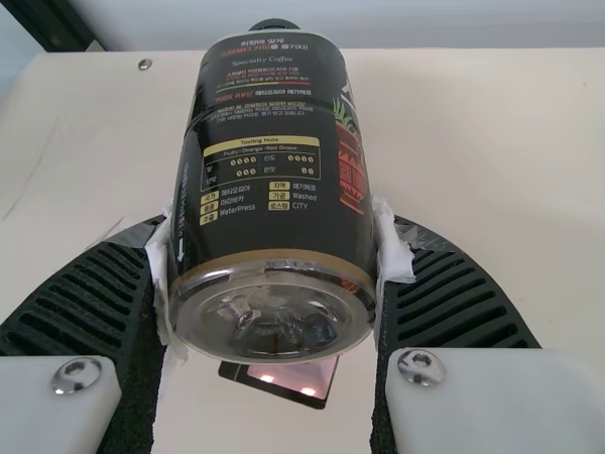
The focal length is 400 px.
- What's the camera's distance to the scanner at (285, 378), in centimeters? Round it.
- 20 centimeters
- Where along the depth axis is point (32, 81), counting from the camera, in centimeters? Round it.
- 41 centimeters
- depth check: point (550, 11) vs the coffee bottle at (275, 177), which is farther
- Point (550, 11)
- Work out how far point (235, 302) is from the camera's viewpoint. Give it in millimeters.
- 100 millimeters
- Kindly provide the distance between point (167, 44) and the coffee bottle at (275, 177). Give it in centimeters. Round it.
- 41 centimeters
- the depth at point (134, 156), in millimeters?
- 310 millimeters
